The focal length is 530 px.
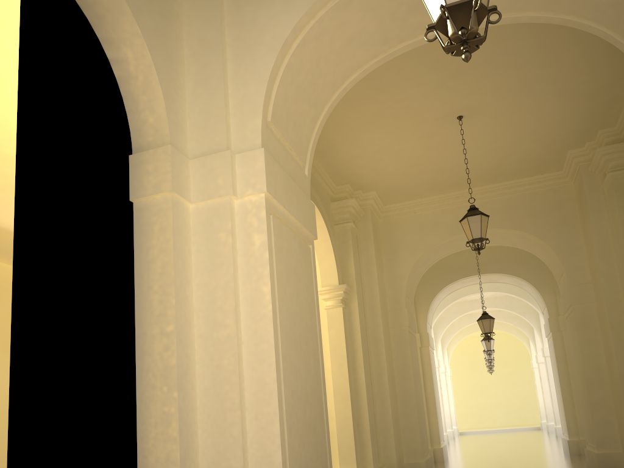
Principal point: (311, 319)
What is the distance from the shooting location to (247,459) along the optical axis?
4428 millimetres

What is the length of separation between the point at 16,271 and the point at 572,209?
1168cm

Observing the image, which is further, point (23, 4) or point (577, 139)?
point (577, 139)

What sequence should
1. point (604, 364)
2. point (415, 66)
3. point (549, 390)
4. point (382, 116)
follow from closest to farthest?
1. point (415, 66)
2. point (382, 116)
3. point (604, 364)
4. point (549, 390)

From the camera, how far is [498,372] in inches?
1458

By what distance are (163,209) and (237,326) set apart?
47.2 inches

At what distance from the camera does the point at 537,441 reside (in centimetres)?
2169

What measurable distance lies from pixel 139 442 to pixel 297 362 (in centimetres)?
155

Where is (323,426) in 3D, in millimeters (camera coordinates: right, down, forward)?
(123, 1111, 5536)

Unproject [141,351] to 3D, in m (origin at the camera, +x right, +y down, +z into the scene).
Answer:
(-1.43, 0.27, 4.48)

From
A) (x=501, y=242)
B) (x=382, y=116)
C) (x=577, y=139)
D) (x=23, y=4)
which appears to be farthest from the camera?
(x=501, y=242)

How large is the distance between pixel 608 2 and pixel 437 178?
22.6 feet

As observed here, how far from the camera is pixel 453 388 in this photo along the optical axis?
3782 cm

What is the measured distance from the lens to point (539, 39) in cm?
757

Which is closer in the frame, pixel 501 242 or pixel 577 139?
pixel 577 139

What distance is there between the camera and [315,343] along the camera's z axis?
5650 mm

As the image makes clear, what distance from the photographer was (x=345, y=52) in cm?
571

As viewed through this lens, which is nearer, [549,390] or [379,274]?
[379,274]

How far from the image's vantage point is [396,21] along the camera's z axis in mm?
5594

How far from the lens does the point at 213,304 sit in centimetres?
467

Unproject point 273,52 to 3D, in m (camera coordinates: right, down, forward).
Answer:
(-0.36, -2.49, 4.99)

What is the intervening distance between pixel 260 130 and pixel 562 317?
13464 mm

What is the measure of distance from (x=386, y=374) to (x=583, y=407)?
458 centimetres
